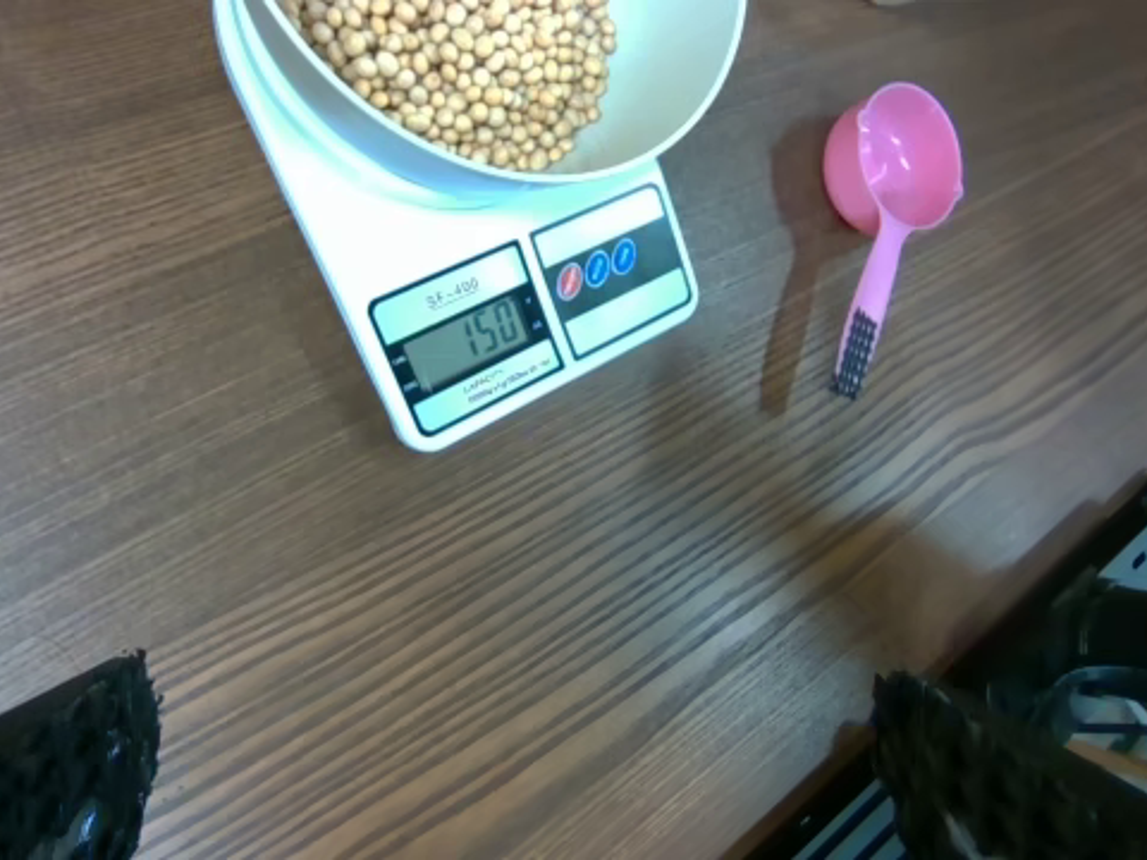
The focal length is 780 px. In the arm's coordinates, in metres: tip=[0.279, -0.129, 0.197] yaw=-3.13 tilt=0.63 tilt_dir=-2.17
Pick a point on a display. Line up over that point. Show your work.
Display: at (481, 335)
Spot straight below the gripper: (313, 543)
Gap right in the picture ≈ 0.059 m
Gap up in the picture ≈ 0.080 m
Picture right, in the arm's axes = (cos(yaw), sin(yaw)) = (cos(-3.13), sin(-3.13)) = (-1.000, -0.012)
Picture up, in the arm's axes = (-sin(yaw), cos(yaw)) = (0.012, -1.000)
Move = gap right * picture right + gap up * picture up = 0.059 * (-1.000, -0.012) + 0.080 * (0.012, -1.000) = (-0.058, -0.081) m
New position = tip + move = (0.279, -0.129) + (-0.058, -0.081) = (0.221, -0.210) m
Length of the move = sqrt((-0.058)^2 + (-0.081)^2) = 0.100 m
Lined up to begin with (within 0.02 m)? 0.100 >= 0.02, so no
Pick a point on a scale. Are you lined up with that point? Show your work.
Scale: at (498, 290)
Spot straight below the gripper: (313, 543)
Gap right in the picture ≈ 0.065 m
Gap up in the picture ≈ 0.098 m
Picture right, in the arm's axes = (cos(yaw), sin(yaw)) = (cos(-3.13), sin(-3.13)) = (-1.000, -0.012)
Picture up, in the arm's axes = (-sin(yaw), cos(yaw)) = (0.012, -1.000)
Move = gap right * picture right + gap up * picture up = 0.065 * (-1.000, -0.012) + 0.098 * (0.012, -1.000) = (-0.064, -0.099) m
New position = tip + move = (0.279, -0.129) + (-0.064, -0.099) = (0.215, -0.228) m
Length of the move = sqrt((-0.064)^2 + (-0.099)^2) = 0.118 m
Lined up (within 0.02 m)? 0.118 >= 0.02, so no
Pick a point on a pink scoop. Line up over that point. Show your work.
Pink scoop: at (892, 151)
Spot straight below the gripper: (313, 543)
Gap right in the picture ≈ 0.291 m
Gap up in the picture ≈ 0.198 m
Picture right, in the arm's axes = (cos(yaw), sin(yaw)) = (cos(-3.13), sin(-3.13)) = (-1.000, -0.012)
Picture up, in the arm's axes = (-sin(yaw), cos(yaw)) = (0.012, -1.000)
Move = gap right * picture right + gap up * picture up = 0.291 * (-1.000, -0.012) + 0.198 * (0.012, -1.000) = (-0.289, -0.201) m
New position = tip + move = (0.279, -0.129) + (-0.289, -0.201) = (-0.010, -0.330) m
Length of the move = sqrt((-0.289)^2 + (-0.201)^2) = 0.352 m
Lined up to begin with (within 0.02 m)? 0.352 >= 0.02, so no
